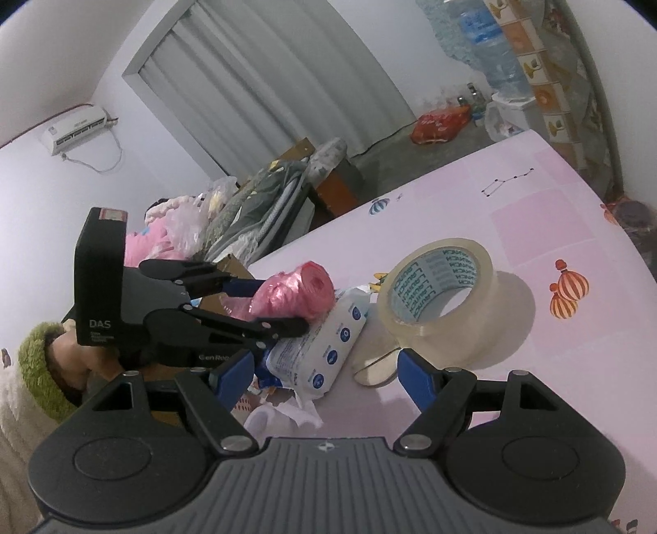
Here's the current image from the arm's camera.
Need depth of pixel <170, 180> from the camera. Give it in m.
2.94
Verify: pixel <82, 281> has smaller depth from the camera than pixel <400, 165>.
yes
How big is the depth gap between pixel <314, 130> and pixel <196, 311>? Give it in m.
2.52
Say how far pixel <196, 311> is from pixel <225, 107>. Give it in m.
3.19
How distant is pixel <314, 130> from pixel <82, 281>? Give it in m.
2.97
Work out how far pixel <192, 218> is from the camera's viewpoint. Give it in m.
0.94
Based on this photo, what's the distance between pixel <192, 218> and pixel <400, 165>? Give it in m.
1.48
